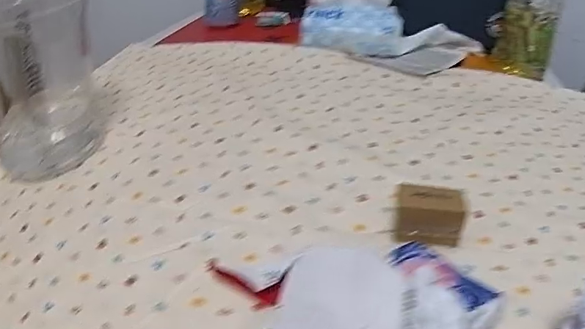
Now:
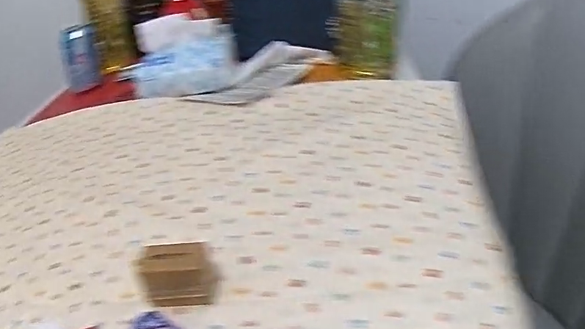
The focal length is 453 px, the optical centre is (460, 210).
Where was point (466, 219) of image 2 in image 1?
out of view
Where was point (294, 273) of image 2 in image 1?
[526, 233]
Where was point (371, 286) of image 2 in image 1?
out of view
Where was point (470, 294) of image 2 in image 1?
out of view
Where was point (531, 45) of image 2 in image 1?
out of view
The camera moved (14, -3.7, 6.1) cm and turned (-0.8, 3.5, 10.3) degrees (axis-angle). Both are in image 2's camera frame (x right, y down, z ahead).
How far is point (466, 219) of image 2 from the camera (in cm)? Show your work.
Match in image 1: out of view, so can't triangulate
Depth by eye: about 35.1 cm
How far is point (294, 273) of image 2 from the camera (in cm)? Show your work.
Match in image 1: (526, 233)
Lens distortion: too large to triangulate
Depth by eye: about 28.2 cm
